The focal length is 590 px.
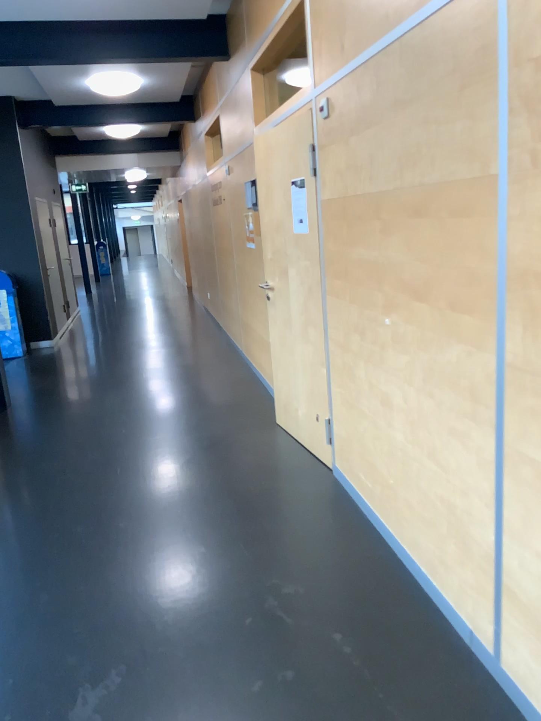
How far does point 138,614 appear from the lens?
7.70ft

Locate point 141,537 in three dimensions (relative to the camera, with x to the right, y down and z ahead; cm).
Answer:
(-63, 91, 292)

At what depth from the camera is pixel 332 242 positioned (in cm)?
301

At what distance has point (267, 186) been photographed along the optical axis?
373 centimetres

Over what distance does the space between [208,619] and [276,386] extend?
7.09ft

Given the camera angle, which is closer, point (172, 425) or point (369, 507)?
point (369, 507)

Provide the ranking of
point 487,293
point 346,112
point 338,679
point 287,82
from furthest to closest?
point 287,82 > point 346,112 > point 338,679 > point 487,293

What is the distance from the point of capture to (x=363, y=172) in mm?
2486

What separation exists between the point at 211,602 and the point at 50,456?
84.7 inches

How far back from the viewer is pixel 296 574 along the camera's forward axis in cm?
253

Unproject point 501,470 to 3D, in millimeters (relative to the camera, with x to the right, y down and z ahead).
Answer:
(674, 342, 1725)

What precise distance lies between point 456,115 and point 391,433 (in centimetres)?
132

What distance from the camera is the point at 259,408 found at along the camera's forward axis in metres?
4.76

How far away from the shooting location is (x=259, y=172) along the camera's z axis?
3.78m

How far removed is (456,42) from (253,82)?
3.09 metres

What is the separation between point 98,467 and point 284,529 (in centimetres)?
149

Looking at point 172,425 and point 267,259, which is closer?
point 267,259

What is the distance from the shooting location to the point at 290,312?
387cm

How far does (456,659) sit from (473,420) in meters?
0.84

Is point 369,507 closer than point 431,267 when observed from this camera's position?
No

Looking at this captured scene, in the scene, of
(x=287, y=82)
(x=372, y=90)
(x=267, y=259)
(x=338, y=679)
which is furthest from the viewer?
(x=287, y=82)

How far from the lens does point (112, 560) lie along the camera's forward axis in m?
2.74

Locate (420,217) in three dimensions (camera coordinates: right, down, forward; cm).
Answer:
(52, -46, 204)
